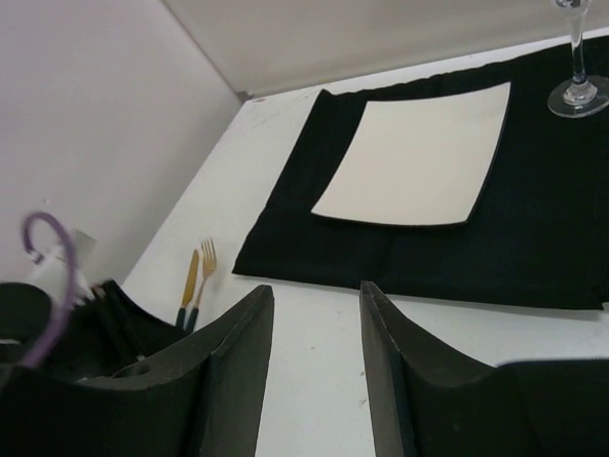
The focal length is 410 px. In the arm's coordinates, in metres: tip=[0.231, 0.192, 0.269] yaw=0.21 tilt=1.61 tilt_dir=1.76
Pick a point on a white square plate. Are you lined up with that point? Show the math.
White square plate: pixel (414, 168)
Going straight down, the gripper lands at: (477, 448)
Error right in the image ≈ 0.003 m
Error up in the image ≈ 0.308 m
Image right, in the arm's axes = (cos(yaw), sin(yaw)) = (cos(0.21), sin(0.21)) = (0.978, 0.208)
Image up, in the arm's axes = (-sin(yaw), cos(yaw)) = (-0.208, 0.978)
Move = error right × image right + error up × image up = 0.003 × (0.978, 0.208) + 0.308 × (-0.208, 0.978) = (-0.061, 0.302) m
Goal = tip + move = (0.231, 0.192) + (-0.061, 0.302) = (0.170, 0.494) m
Distance to move = √((-0.061)² + 0.302²) = 0.308 m
Lined up (within 0.02 m)? 0.308 ≥ 0.02, so no
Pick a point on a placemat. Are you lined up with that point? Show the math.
Placemat: pixel (558, 231)
Going straight down, the gripper lands at: (477, 448)
Error right in the image ≈ 0.114 m
Error up in the image ≈ 0.164 m
Image right, in the arm's axes = (cos(yaw), sin(yaw)) = (cos(0.21), sin(0.21)) = (0.978, 0.208)
Image up, in the arm's axes = (-sin(yaw), cos(yaw)) = (-0.208, 0.978)
Move = error right × image right + error up × image up = 0.114 × (0.978, 0.208) + 0.164 × (-0.208, 0.978) = (0.077, 0.184) m
Goal = tip + move = (0.231, 0.192) + (0.077, 0.184) = (0.308, 0.376) m
Distance to move = √(0.077² + 0.184²) = 0.199 m
Lined up (within 0.02 m)? 0.199 ≥ 0.02, so no
